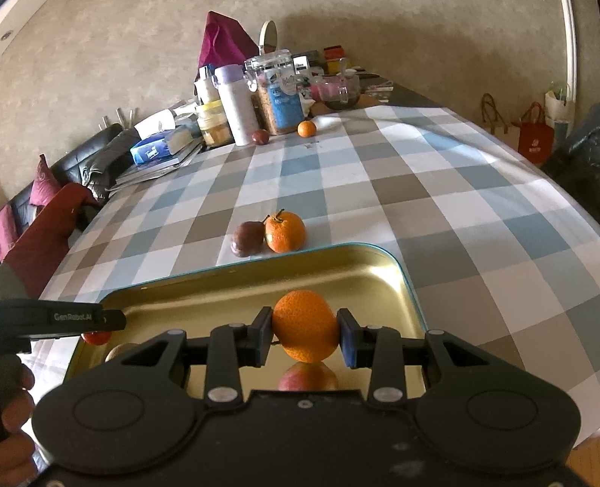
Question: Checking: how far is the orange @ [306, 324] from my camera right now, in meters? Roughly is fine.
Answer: 0.12 meters

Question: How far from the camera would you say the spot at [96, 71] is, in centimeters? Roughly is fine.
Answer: 129 centimeters

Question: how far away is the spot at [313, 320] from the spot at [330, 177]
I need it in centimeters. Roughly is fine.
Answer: 30 centimeters

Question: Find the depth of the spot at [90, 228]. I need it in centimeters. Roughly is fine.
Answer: 50 centimeters

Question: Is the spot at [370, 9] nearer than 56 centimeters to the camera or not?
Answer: nope

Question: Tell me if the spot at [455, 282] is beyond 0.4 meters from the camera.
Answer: nope

